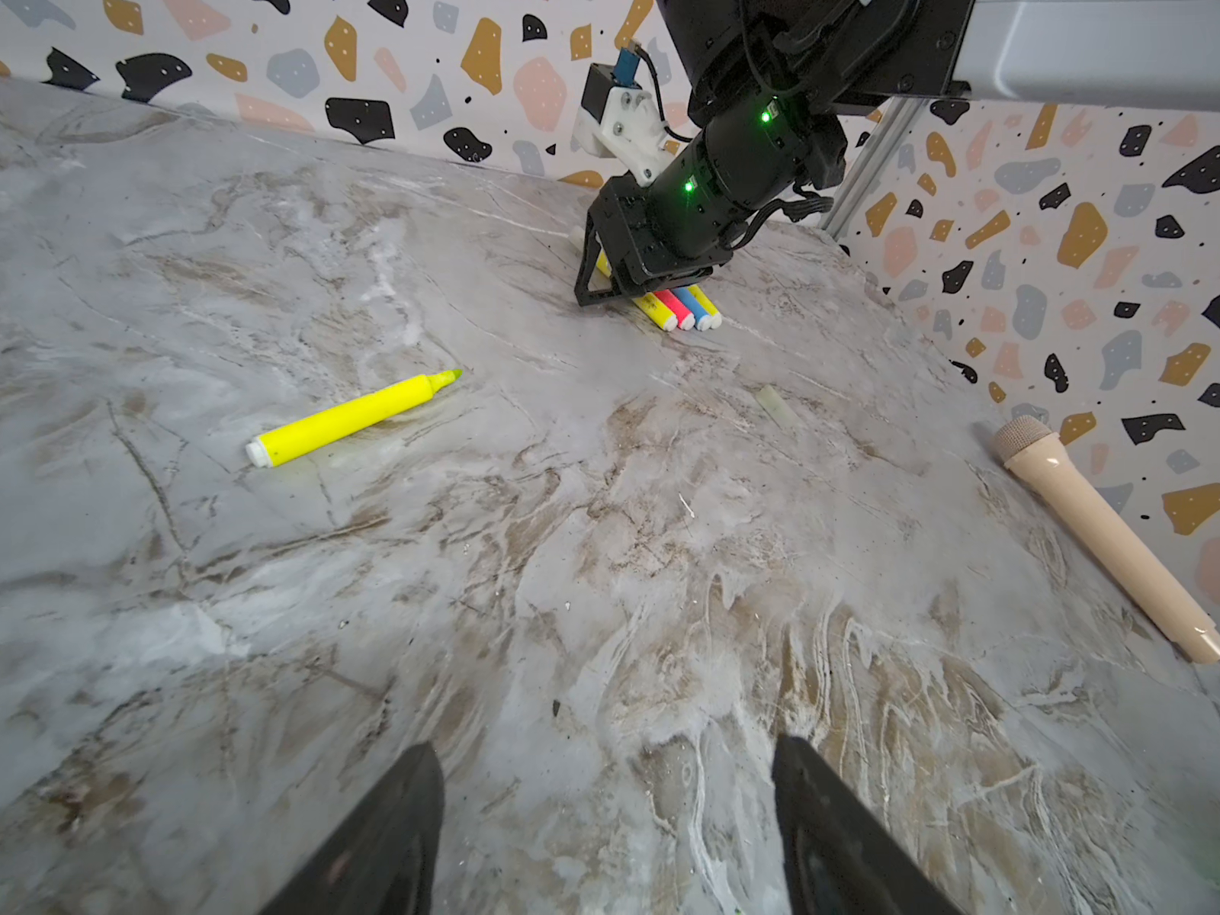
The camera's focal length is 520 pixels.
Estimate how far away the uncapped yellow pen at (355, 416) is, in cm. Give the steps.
Real size ≈ 12.1 cm
Endpoints: (249, 458), (461, 375)
Size in pixels = √((461 − 249)² + (458 − 375)²) = 228 px
Distance from the camera = focal length × real size / size in pixels = 520 × 12.1 / 228 = 27.6 cm
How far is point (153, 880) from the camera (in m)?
0.162
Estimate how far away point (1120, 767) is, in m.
0.335
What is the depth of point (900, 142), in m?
0.723
